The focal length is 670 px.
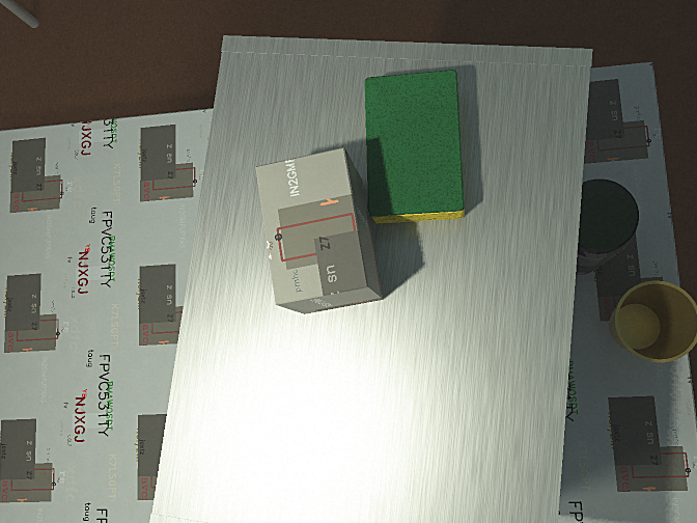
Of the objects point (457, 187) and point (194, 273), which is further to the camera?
point (194, 273)

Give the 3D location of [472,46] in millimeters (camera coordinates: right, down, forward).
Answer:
(91, -158, 492)

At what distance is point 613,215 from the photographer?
23.42 inches

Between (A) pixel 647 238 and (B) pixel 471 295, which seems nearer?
(B) pixel 471 295

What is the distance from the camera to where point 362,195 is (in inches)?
18.45

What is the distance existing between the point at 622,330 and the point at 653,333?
31mm

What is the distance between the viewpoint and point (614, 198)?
59.7 cm

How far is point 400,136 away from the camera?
1.505 feet

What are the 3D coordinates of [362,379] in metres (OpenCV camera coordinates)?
(0.010, 0.082, 0.468)

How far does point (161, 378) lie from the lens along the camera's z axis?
79.2 centimetres

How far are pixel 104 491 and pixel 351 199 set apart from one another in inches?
22.03

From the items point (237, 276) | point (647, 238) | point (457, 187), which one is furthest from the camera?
point (647, 238)

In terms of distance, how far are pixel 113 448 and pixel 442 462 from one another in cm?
48.5

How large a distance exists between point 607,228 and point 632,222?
0.022m

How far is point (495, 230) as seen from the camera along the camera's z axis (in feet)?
1.537

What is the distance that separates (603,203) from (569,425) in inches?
9.89

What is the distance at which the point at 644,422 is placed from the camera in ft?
2.280

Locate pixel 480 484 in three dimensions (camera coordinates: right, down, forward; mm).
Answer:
(88, 148, 445)

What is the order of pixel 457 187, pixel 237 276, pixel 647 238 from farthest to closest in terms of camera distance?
pixel 647 238 → pixel 237 276 → pixel 457 187

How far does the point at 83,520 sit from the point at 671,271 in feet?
2.356

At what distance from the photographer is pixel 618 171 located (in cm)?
73.9

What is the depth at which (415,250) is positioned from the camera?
47.6 cm
